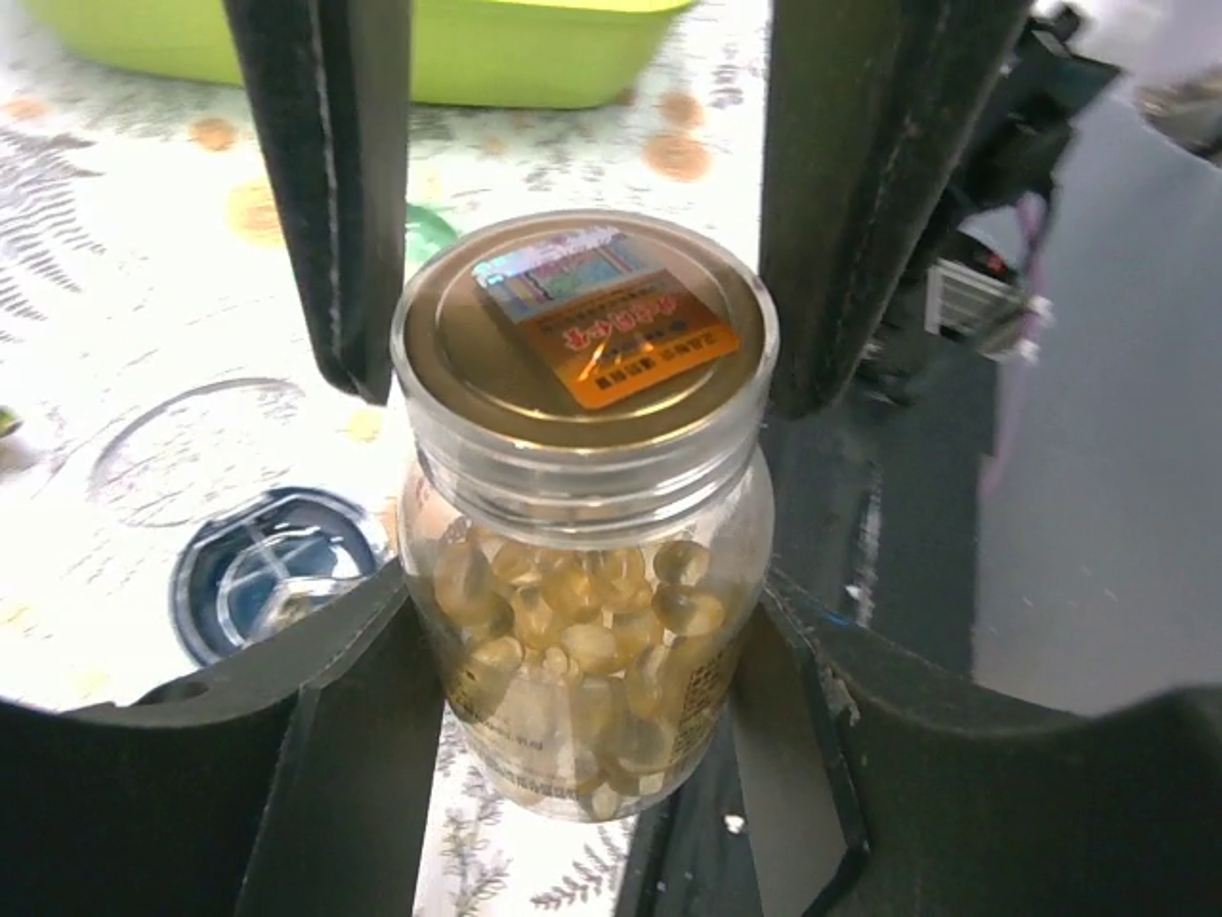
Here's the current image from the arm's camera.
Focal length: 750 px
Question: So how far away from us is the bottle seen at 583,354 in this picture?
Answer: The depth is 72 mm.

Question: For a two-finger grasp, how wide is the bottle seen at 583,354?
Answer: Maybe 48 mm.

